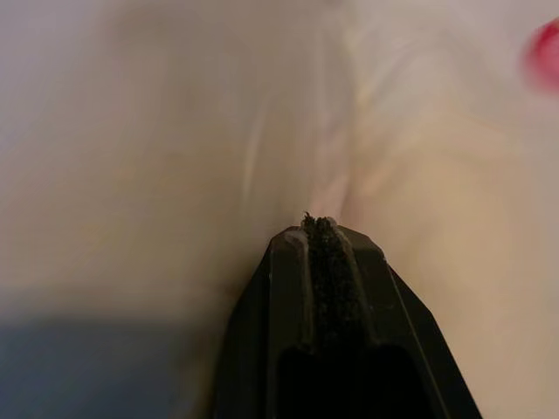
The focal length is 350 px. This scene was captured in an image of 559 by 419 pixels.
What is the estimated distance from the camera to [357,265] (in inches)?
2.70

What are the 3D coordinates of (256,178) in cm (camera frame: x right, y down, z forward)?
(-0.7, -0.8, 10.1)

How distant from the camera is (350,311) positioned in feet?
0.203

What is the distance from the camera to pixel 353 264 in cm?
6.9

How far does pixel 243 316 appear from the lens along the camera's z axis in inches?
2.53

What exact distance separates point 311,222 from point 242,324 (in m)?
0.042

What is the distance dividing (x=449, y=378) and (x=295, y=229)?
4.9 cm

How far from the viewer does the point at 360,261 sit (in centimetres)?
7.0

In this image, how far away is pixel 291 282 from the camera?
66 mm

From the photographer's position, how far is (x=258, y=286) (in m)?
0.069

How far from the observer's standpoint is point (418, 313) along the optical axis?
0.210ft

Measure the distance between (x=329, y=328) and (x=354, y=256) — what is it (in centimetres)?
1.6

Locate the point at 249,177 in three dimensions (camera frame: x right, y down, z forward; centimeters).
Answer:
(-0.9, -0.8, 10.0)

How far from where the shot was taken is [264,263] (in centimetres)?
7.5

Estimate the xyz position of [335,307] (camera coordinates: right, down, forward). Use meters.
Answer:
(0.010, 0.018, 0.063)
